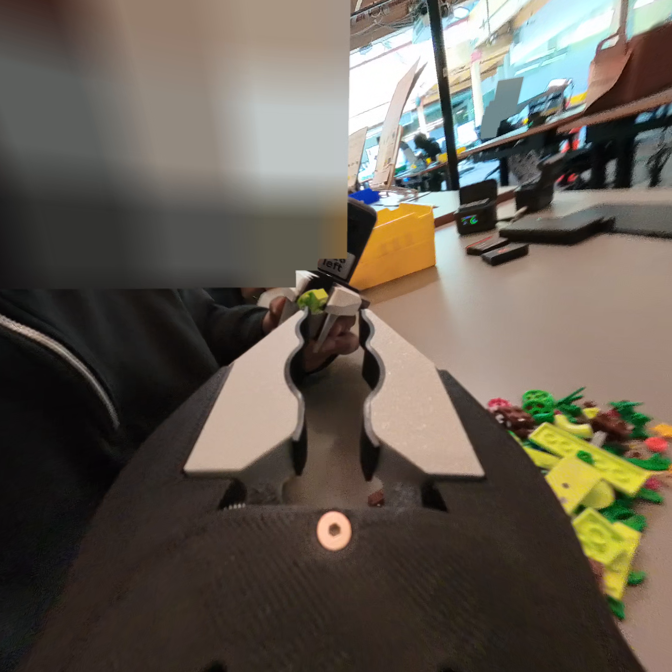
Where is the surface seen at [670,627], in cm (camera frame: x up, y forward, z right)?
(-11.0, 10.7, 12.6)

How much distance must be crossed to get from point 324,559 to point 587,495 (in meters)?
0.16

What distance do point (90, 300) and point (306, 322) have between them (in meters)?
0.21

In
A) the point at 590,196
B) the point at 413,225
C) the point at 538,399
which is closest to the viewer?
the point at 538,399

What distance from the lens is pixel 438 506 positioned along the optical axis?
0.203 ft

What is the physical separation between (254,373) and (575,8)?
7659 millimetres

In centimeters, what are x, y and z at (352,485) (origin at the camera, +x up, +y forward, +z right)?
(-10.5, 19.9, 1.1)

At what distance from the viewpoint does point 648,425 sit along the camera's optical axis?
0.552 feet

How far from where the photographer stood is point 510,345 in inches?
10.60

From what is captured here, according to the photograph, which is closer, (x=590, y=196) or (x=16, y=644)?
(x=16, y=644)

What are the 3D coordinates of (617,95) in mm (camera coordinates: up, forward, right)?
(1309, 1534, 1532)

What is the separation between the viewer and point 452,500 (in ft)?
0.19

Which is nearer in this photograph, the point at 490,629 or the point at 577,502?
the point at 490,629

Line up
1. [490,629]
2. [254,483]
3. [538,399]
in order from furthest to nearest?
1. [538,399]
2. [254,483]
3. [490,629]

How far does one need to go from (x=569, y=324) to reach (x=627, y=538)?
0.657ft

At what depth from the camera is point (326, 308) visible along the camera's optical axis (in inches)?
7.16

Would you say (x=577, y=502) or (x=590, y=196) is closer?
(x=577, y=502)

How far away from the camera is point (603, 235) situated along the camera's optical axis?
0.40 m

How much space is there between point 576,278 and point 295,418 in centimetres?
39.4

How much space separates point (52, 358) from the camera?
0.545 feet

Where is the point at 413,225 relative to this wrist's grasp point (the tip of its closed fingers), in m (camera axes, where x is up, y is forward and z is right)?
(0.171, 0.323, 0.131)

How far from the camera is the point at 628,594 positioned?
0.12m

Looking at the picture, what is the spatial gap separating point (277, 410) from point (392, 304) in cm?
38.0

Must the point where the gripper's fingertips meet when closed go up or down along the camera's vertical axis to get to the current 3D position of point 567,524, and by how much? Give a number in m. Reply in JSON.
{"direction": "down", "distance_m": 0.051}

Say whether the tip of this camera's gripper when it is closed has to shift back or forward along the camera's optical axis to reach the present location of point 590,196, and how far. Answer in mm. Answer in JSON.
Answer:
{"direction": "forward", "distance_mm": 411}

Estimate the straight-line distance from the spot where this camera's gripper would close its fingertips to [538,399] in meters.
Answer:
0.16

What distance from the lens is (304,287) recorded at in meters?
0.19
